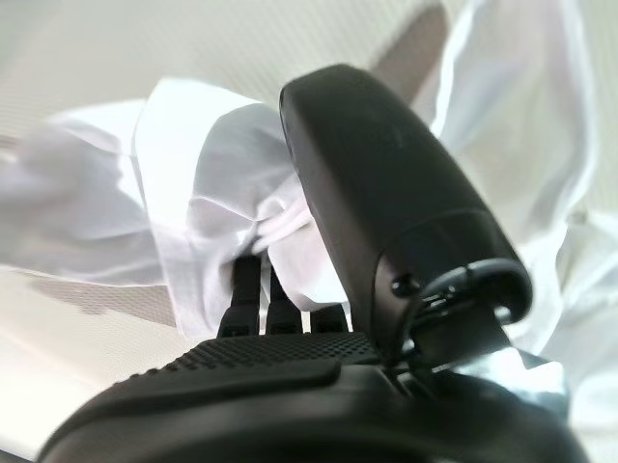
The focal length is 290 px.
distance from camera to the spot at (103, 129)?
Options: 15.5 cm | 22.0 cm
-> 15.5 cm
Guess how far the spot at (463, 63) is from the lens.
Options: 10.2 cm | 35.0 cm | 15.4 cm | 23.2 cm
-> 15.4 cm
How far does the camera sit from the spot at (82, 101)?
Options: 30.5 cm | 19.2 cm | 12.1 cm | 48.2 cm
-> 19.2 cm
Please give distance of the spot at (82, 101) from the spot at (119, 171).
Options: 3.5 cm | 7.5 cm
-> 7.5 cm
